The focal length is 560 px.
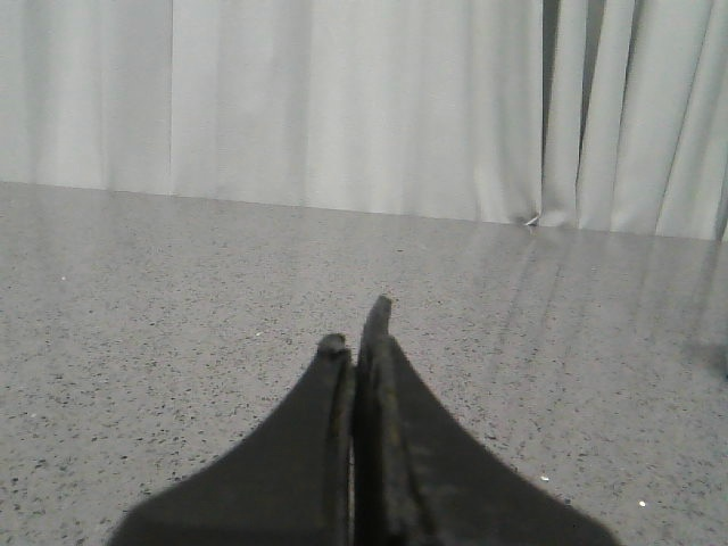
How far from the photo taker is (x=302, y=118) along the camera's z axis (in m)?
0.750

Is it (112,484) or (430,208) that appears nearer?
(112,484)

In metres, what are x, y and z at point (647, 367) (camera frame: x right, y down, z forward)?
(0.200, 0.085, 0.397)

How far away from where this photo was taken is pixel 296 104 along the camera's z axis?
2.436 ft

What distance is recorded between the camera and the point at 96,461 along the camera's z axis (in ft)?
0.830

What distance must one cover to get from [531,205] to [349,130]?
0.922 feet

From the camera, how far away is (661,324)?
0.480m

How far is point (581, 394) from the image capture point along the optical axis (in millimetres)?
352

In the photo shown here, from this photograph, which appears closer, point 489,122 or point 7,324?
point 7,324

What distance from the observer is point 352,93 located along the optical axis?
0.742 m

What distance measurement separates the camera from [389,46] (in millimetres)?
726

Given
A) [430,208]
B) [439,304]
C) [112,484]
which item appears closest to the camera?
[112,484]

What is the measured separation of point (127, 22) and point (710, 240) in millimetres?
857

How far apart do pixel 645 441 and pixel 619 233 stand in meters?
0.563

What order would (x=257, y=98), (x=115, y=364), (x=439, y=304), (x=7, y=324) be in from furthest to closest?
1. (x=257, y=98)
2. (x=439, y=304)
3. (x=7, y=324)
4. (x=115, y=364)

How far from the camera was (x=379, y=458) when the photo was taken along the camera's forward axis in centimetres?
8.0

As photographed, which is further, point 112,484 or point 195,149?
point 195,149

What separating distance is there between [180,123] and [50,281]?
1.148ft

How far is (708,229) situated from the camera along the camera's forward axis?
2.737 feet

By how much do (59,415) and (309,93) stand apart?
1.794 ft

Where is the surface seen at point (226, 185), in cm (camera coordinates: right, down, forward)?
(-19.1, -8.5, 77.3)

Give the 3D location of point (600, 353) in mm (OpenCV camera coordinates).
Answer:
(173, 77, 413)

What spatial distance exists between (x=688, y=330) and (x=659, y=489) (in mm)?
246
